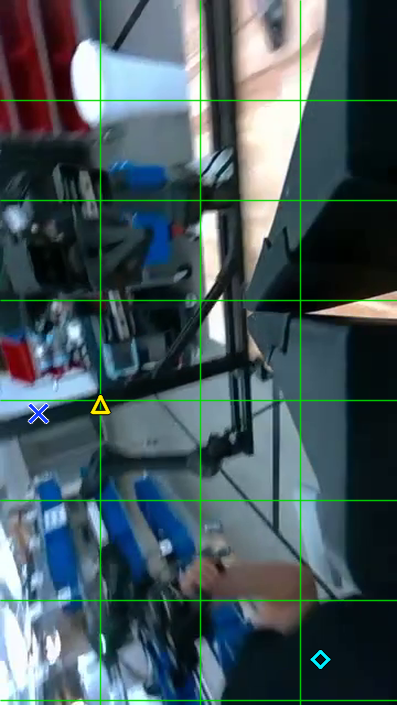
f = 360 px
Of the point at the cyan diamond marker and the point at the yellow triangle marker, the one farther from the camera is the point at the yellow triangle marker.
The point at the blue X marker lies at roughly 0.7 m from the camera.
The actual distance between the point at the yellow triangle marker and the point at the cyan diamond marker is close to 0.5 m.
